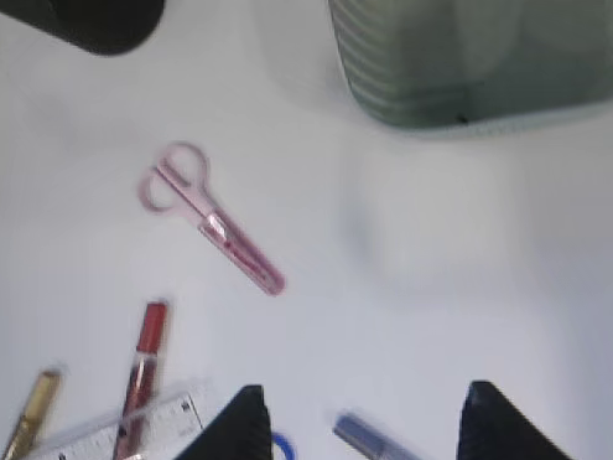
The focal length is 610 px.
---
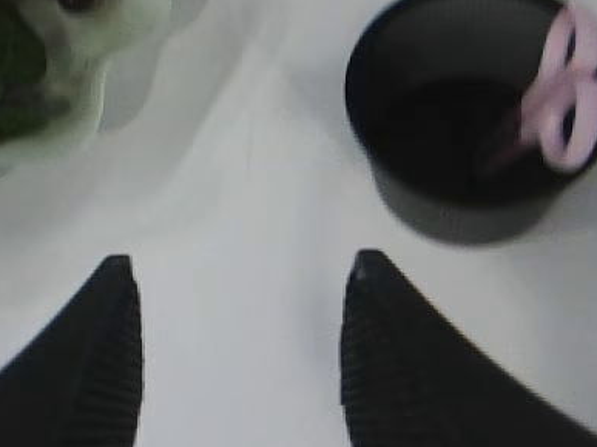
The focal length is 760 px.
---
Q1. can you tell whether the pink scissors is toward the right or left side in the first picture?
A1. Left

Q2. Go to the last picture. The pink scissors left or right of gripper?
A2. Right

